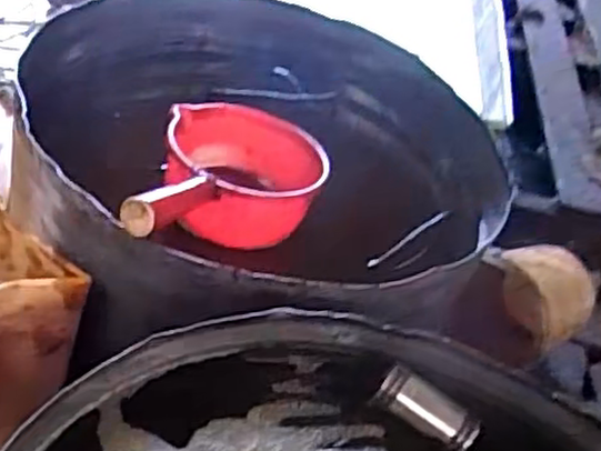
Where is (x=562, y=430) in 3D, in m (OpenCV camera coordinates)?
(0.201, 0.159, 0.643)

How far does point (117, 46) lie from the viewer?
966mm

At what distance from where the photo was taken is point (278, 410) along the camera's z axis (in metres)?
0.606

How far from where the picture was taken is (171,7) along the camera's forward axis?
3.118 ft

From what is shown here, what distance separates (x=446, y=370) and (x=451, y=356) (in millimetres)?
13

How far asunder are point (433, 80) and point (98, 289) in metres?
0.579

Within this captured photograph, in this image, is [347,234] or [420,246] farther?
[347,234]

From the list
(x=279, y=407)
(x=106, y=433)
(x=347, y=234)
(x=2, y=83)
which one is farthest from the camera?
(x=2, y=83)

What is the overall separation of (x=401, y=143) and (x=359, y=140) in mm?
72

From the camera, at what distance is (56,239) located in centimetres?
70.6

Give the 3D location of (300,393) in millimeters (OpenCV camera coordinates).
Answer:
(-1, 131, 624)

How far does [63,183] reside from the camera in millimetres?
675

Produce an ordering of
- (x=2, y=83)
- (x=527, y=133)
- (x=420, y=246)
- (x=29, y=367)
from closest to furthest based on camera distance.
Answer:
(x=29, y=367)
(x=420, y=246)
(x=2, y=83)
(x=527, y=133)

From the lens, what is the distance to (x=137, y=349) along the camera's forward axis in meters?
0.573

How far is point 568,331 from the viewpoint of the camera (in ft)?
3.195

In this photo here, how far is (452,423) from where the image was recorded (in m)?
0.627

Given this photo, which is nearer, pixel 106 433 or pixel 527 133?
pixel 106 433

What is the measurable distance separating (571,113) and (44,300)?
3.312 feet

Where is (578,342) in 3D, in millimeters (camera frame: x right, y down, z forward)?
(357, 153, 1084)

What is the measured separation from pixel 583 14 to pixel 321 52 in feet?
2.578

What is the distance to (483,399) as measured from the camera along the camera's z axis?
654mm

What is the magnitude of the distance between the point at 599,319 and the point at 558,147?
0.280 m
